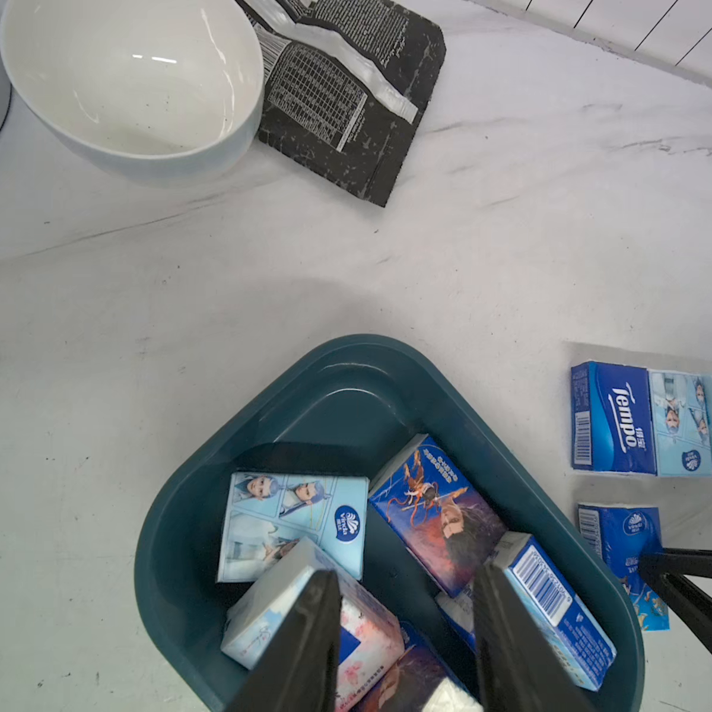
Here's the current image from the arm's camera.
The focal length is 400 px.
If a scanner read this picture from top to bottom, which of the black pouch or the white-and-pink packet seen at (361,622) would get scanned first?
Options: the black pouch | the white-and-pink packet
the black pouch

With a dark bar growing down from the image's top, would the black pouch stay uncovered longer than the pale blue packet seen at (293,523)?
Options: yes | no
no

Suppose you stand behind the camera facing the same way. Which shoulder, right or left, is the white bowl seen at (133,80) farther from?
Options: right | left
right

